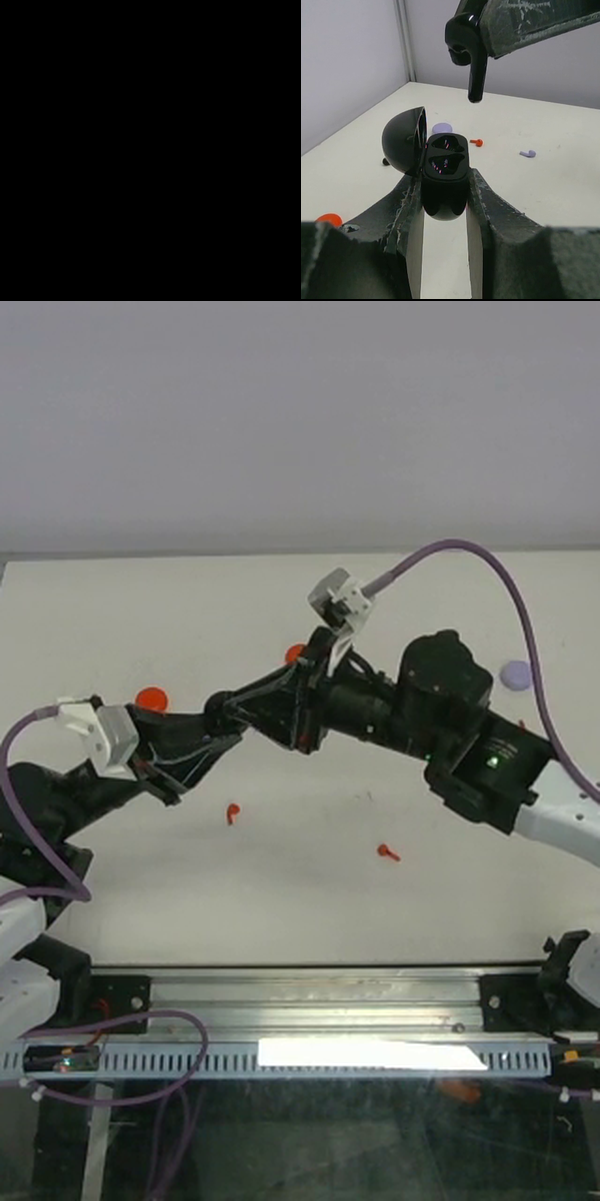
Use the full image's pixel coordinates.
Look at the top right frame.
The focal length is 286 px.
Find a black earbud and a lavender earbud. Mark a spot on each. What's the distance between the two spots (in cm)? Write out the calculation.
Black earbud: at (468, 44), depth: about 10.4 cm
Lavender earbud: at (527, 154), depth: about 60.4 cm
Gap across the image: about 17.6 cm
Depth gap = 60.4 - 10.4 = 50.0 cm
Distance = sqrt(gap across the image^2 + depth gap^2) = sqrt(17.6^2 + 50.0^2) = 53.0 cm
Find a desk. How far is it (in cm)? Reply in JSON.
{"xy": [562, 182], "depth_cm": 53.1}
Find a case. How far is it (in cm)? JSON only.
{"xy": [446, 156], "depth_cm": 13.0}
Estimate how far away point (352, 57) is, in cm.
77.3
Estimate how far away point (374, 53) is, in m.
0.845
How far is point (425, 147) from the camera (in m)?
0.135
